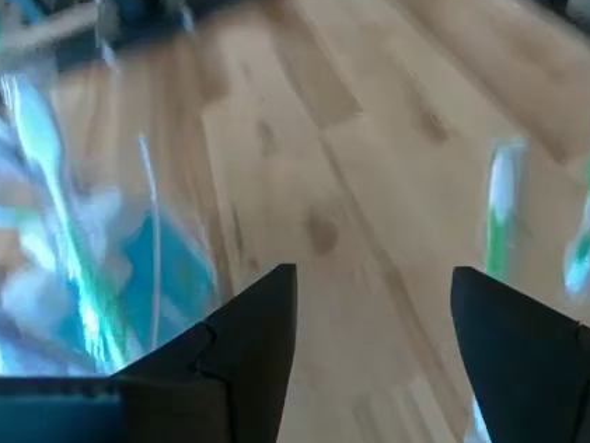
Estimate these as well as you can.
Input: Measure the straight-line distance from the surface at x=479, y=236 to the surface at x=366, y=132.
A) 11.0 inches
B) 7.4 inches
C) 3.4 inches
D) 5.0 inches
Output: D)
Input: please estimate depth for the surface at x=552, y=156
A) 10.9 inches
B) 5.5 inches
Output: A)
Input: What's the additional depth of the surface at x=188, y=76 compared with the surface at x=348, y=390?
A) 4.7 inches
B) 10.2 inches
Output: B)
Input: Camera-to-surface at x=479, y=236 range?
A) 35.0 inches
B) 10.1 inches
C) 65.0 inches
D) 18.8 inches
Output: B)
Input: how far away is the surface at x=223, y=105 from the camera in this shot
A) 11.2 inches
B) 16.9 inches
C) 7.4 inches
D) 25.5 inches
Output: B)
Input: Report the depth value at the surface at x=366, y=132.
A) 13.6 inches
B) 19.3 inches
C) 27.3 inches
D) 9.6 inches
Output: A)
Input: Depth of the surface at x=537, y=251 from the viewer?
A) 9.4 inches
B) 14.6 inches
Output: A)
